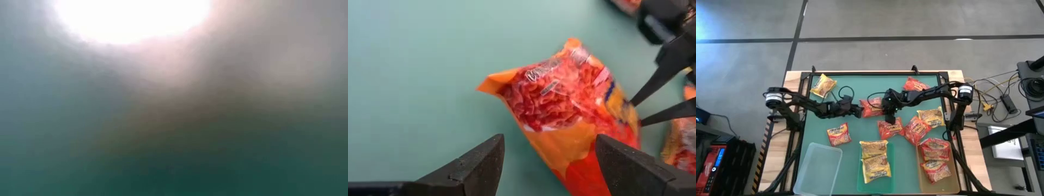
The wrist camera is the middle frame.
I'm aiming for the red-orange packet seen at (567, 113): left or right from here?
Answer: Right
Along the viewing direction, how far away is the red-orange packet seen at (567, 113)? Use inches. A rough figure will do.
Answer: ~5in
